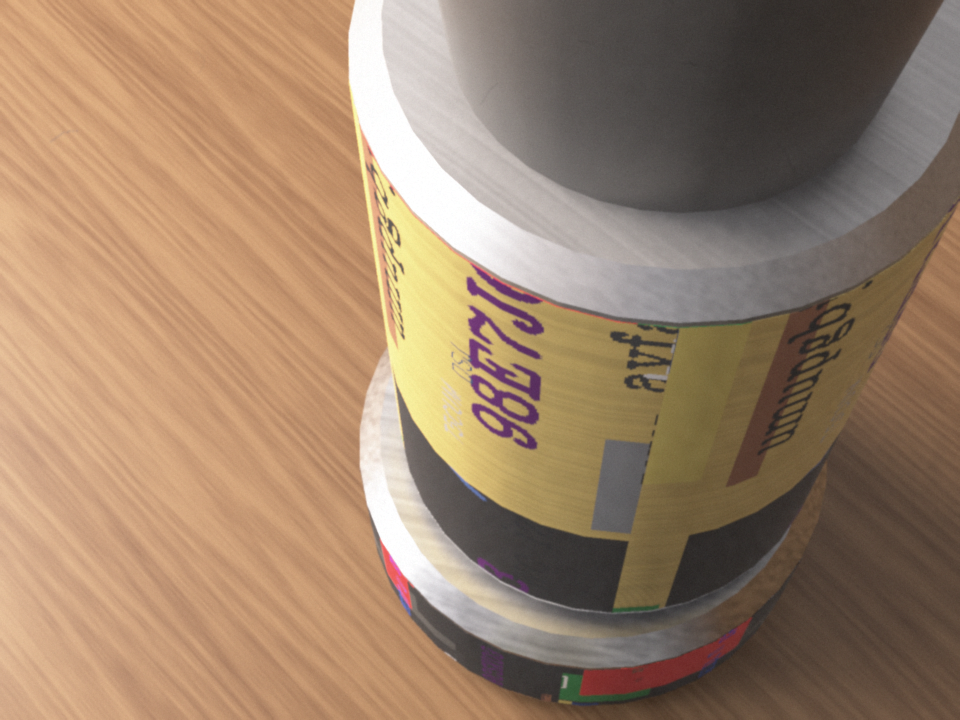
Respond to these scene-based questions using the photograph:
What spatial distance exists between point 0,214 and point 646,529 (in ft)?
0.609

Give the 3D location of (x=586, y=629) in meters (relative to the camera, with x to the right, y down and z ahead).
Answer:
(0.018, 0.045, 0.244)

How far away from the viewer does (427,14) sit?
164mm

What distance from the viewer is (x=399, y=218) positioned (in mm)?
164

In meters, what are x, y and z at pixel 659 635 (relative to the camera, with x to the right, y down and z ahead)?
(0.030, 0.046, 0.244)

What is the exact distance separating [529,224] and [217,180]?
19.0cm

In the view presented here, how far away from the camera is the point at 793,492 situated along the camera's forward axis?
21.7 cm

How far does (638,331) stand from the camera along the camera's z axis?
0.153 m

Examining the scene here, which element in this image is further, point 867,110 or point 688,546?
point 688,546

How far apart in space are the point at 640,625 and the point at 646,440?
7.6cm

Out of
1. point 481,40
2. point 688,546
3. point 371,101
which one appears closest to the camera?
point 481,40

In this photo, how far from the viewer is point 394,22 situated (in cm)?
16.3

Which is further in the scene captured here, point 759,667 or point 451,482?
point 759,667

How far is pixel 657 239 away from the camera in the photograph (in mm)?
150

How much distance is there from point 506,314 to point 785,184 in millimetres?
33

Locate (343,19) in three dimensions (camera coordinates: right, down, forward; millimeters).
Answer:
(-33, -82, 349)

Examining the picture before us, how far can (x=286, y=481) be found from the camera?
0.967ft

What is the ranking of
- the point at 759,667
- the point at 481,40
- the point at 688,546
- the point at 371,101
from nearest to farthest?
the point at 481,40 < the point at 371,101 < the point at 688,546 < the point at 759,667

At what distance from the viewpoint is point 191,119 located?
0.336 m

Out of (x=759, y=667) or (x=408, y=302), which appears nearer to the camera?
(x=408, y=302)

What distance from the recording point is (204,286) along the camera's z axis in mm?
316

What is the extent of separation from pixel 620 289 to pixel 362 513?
0.152 meters

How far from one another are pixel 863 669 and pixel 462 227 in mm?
161
